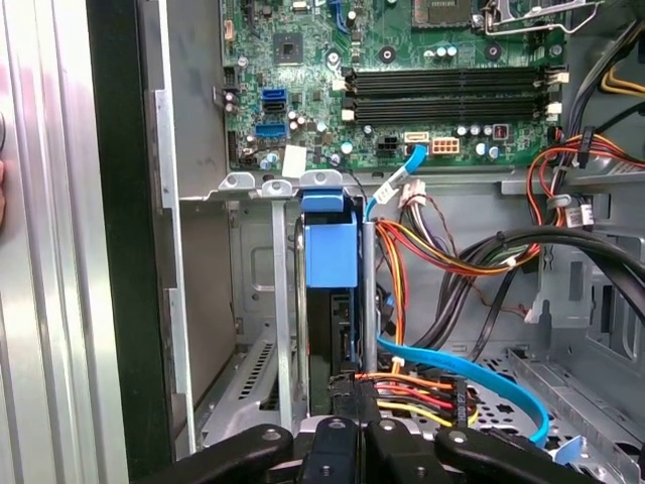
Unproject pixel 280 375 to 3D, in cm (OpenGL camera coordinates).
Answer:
(-1.8, -5.7, -17.7)

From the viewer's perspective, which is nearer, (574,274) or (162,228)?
(162,228)

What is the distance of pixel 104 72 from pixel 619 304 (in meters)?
0.357

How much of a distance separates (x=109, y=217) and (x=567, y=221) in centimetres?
27.6

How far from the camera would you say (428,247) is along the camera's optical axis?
0.253 meters

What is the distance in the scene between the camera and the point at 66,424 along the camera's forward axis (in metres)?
0.354

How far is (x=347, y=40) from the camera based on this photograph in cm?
28.9

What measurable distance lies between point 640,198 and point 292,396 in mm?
213

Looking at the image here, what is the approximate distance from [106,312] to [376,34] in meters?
0.312

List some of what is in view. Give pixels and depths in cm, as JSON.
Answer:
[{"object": "disk", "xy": [332, 253], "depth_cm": 16.6}]

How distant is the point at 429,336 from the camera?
0.254m

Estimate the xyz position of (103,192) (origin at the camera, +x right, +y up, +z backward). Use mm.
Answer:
(-83, 21, -150)

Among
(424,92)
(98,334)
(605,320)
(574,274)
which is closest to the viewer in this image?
(574,274)

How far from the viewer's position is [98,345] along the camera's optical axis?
344mm

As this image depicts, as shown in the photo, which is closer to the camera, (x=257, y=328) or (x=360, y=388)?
(x=360, y=388)

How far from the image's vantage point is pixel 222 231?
30.4 cm

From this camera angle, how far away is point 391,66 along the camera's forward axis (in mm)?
289

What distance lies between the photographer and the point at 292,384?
0.179 m
